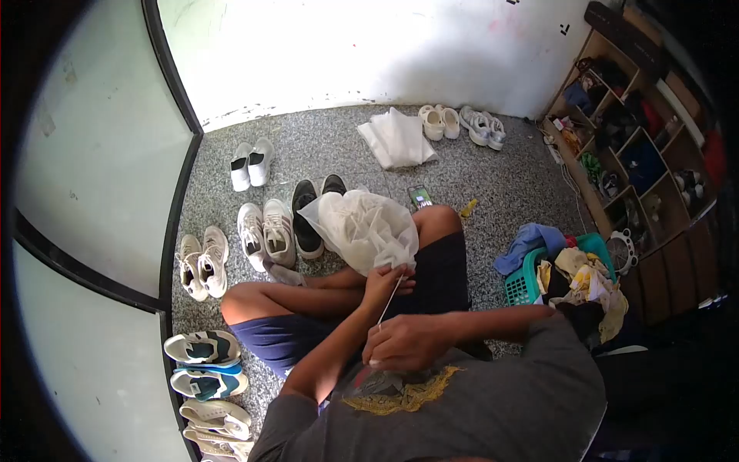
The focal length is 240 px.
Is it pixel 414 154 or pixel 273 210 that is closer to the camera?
pixel 273 210

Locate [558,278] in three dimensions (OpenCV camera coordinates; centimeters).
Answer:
(59.9, 14.4, 58.1)

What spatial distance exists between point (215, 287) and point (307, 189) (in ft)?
1.518

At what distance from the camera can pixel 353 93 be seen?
1068mm

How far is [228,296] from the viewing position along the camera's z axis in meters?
0.474

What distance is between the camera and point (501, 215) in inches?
36.86

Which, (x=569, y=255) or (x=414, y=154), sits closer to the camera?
(x=569, y=255)

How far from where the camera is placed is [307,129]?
3.387 ft

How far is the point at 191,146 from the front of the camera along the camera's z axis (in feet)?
2.927

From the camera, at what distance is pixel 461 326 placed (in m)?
0.311

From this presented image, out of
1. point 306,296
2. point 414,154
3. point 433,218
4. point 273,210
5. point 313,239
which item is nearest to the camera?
point 306,296

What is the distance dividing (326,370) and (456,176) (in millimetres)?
927

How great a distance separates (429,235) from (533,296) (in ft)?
1.223

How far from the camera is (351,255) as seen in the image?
591mm

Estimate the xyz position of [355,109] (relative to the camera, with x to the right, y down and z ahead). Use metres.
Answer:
(-0.100, -0.657, 1.126)

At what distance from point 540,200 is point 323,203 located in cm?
108.8

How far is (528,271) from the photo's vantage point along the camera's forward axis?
59.6 centimetres

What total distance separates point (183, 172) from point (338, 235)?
2.889ft

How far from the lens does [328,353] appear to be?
0.392 meters

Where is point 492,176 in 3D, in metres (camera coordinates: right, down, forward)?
(0.583, -0.283, 1.036)

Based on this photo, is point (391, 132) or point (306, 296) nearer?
point (306, 296)

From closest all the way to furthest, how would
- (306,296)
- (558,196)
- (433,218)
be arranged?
(306,296) < (433,218) < (558,196)

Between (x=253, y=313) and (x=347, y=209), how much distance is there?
1.183ft
